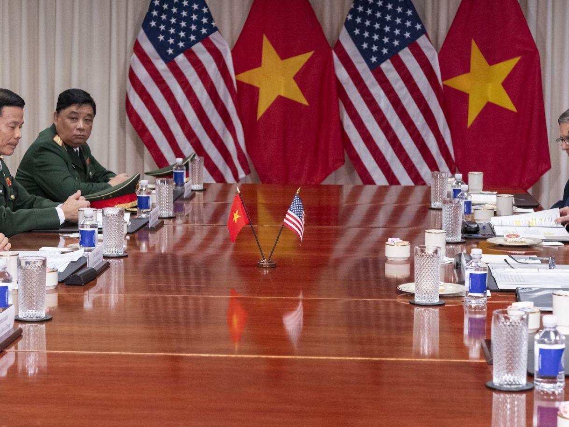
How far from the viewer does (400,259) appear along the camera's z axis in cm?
362

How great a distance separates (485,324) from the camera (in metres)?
2.59

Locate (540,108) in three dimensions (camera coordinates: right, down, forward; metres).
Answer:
(1.92, -0.78, 7.53)

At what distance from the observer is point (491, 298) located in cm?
295

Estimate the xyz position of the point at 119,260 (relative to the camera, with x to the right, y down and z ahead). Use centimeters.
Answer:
(-58, 17, 357)

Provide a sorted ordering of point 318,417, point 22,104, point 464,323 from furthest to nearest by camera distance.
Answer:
point 22,104
point 464,323
point 318,417

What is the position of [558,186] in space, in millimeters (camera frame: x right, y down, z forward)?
(2134, -209, 7826)

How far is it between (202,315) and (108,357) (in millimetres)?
489

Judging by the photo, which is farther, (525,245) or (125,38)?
(125,38)

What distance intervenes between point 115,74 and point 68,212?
11.8 feet

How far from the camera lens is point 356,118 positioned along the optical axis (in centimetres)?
770

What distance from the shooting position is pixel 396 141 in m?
7.68

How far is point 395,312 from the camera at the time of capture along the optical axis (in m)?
2.74

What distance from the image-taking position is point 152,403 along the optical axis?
1.91m

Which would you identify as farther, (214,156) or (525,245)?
(214,156)

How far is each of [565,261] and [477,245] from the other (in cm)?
46

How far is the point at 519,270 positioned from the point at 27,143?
5.41 meters

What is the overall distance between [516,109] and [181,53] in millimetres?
2573

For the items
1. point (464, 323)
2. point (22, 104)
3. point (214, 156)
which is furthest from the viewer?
point (214, 156)

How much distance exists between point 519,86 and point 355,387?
233 inches

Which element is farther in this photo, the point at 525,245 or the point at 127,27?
the point at 127,27

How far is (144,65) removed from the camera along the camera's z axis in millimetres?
7668

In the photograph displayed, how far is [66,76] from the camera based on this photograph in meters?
7.88
